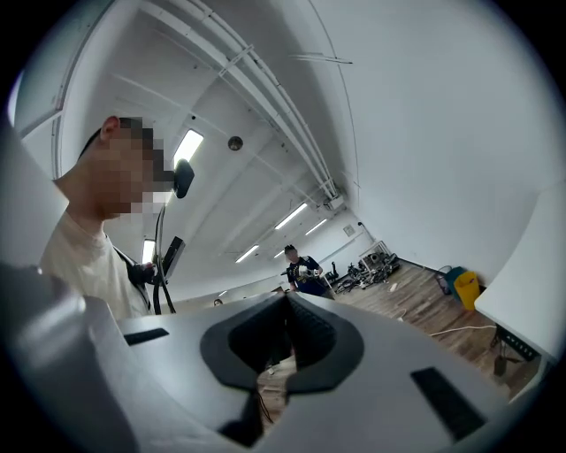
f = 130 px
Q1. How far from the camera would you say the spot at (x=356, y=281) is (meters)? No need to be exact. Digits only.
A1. 4.30

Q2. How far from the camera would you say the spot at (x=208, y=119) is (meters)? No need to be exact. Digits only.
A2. 1.77

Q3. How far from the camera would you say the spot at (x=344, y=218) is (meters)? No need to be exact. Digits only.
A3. 5.89

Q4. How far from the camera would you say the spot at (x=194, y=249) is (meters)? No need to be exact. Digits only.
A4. 4.21

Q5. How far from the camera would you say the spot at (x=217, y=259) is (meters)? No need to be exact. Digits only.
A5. 5.02

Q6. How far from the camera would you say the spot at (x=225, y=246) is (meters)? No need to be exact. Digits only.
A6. 5.00

